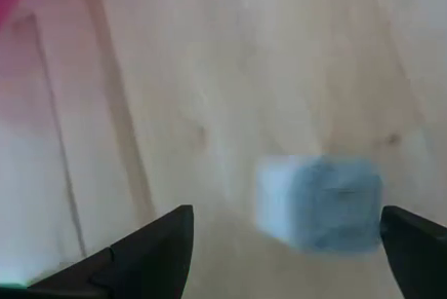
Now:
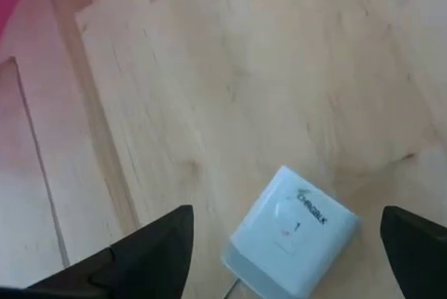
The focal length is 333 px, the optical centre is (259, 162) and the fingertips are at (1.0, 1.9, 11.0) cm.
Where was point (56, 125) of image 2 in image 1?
[73, 83]
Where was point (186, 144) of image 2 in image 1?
[195, 110]
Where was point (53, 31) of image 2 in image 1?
out of view
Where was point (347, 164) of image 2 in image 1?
[337, 141]
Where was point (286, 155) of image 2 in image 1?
[286, 128]
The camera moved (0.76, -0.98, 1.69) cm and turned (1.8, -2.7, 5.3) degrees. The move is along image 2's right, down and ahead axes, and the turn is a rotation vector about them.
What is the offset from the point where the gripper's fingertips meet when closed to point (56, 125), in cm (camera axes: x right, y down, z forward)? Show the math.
Match in image 1: (73, 83)
Lens distortion: small
Without the rotation = (73, 83) rotated by (-1.8, 2.7, -5.3) degrees = (88, 112)
Shift in x = 88 - 56 = 32 px
Pixels from centre = 88 - 259 = -171 px
Depth = (focal length × move right - pixels from centre × move ahead) / shift = (333 × 0.76 - (-171) × 1.69) / 32 = (253.08 - (-288.99)) / 32 = 542.07 / 32 = 16.9 cm
Right of the camera = (x - centre x) × depth / focal length = (56 - 259) × 16.9 / 333 = -10.3 cm
Down from the camera = (y - centre y) × depth / focal length = (125 - 162) × 16.9 / 333 = -1.9 cm
Offset = (right, down, depth) - fingertips = (-10.3, -1.9, 16.9) - (1.0, 1.9, 11.0) = (-11.3, -3.8, 5.9) cm
Between the fingers? no
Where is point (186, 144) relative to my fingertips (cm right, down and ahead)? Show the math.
Match in image 1: (195, 110)
Lens distortion: small
Without the rotation = (195, 110) rotated by (-1.8, 2.7, -5.3) degrees = (207, 126)
Shift in x = 207 - 186 = 21 px
Pixels from centre = 207 - 259 = -52 px
Depth = (focal length × move right - pixels from centre × move ahead) / shift = (333 × 0.76 - (-52) × 1.69) / 21 = (253.08 - (-87.88)) / 21 = 340.96 / 21 = 16.2 cm
Right of the camera = (x - centre x) × depth / focal length = (186 - 259) × 16.2 / 333 = -3.6 cm
Down from the camera = (y - centre y) × depth / focal length = (144 - 162) × 16.2 / 333 = -0.9 cm
Offset = (right, down, depth) - fingertips = (-3.6, -0.9, 16.2) - (1.0, 1.9, 11.0) = (-4.6, -2.8, 5.2) cm
Between the fingers? no
